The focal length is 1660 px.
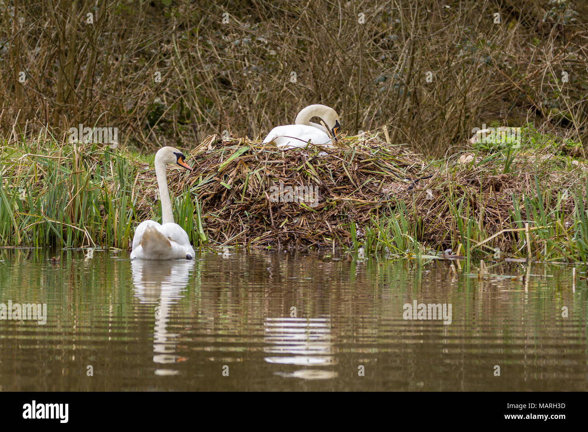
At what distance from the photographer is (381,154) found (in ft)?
62.0

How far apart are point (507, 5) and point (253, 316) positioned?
22.3 metres

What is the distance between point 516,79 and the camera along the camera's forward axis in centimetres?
2737

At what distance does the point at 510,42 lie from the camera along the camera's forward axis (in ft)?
88.9

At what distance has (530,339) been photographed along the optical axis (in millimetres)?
7254

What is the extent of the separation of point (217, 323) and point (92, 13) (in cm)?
1873

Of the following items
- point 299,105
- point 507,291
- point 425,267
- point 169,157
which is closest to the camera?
point 507,291

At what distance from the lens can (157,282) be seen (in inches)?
431

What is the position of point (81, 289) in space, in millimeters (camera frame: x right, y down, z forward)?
(-1284, 446, 9992)

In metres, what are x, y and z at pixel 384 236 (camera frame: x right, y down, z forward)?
(0.81, 0.18, 14.72)

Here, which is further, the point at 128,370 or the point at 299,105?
the point at 299,105

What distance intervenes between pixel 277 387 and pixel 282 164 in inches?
497

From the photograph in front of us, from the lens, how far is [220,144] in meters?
19.4

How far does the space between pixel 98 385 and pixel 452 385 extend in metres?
1.22

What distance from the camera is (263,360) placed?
6348 mm

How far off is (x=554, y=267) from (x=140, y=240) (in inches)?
136

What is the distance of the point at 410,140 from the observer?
2555cm

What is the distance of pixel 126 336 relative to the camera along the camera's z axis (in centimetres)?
721

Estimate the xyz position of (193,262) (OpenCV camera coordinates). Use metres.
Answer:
(-0.81, 0.38, 13.43)

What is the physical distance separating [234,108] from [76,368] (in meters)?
22.4

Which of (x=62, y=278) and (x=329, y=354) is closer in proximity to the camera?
(x=329, y=354)

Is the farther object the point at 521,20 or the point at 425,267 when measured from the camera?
the point at 521,20
